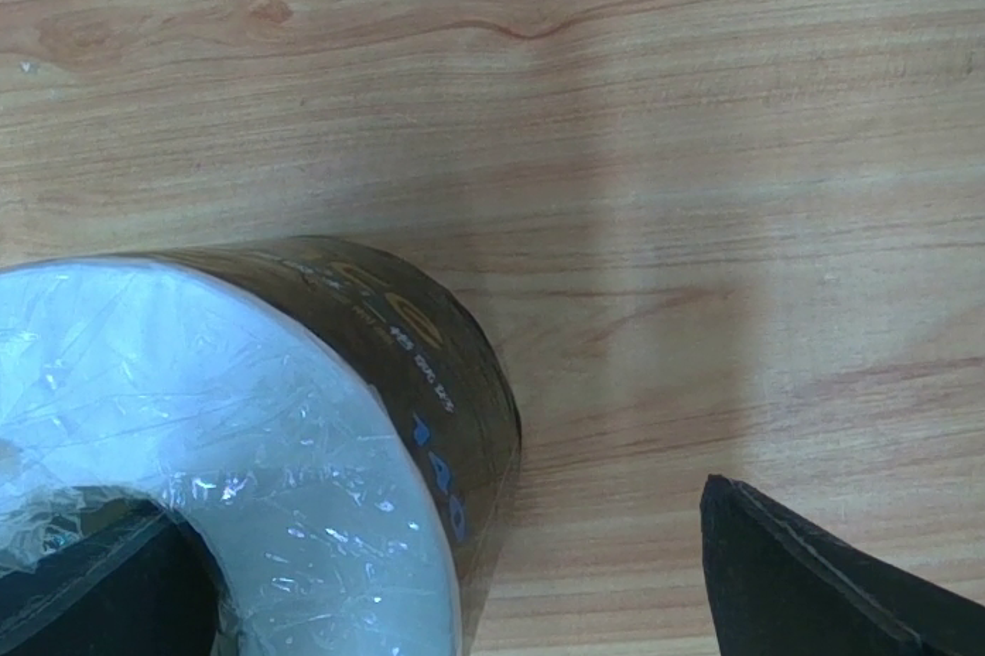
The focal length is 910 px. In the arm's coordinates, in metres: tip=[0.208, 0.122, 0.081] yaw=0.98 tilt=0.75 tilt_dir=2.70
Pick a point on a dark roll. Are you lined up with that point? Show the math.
Dark roll: at (132, 422)
Spot straight below the gripper: (461, 500)
Error right in the image: about -0.034 m
Error up in the image: about 0.019 m
Image right, in the arm's axes = (cos(yaw), sin(yaw)) = (cos(0.98), sin(0.98)) = (0.557, 0.830)
Image up, in the arm's axes = (-sin(yaw), cos(yaw)) = (-0.830, 0.557)
Move = error right * image right + error up * image up = -0.034 * (0.557, 0.830) + 0.019 * (-0.830, 0.557) = (-0.035, -0.018) m
New position = tip + move = (0.208, 0.122) + (-0.035, -0.018) = (0.173, 0.104) m
Length of the move = sqrt((-0.035)^2 + (-0.018)^2) = 0.039 m
Lined up (within 0.02 m)? 0.039 >= 0.02, so no
